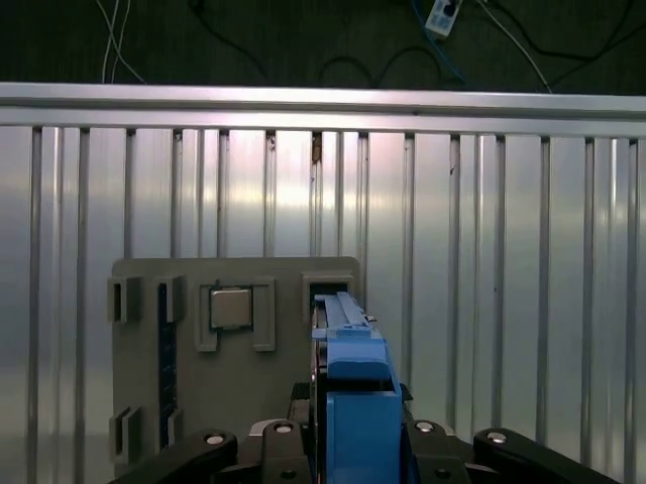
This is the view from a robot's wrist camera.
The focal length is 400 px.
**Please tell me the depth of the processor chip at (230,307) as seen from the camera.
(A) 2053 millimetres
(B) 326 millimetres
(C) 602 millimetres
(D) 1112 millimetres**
B

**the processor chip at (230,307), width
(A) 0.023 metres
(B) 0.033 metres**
B

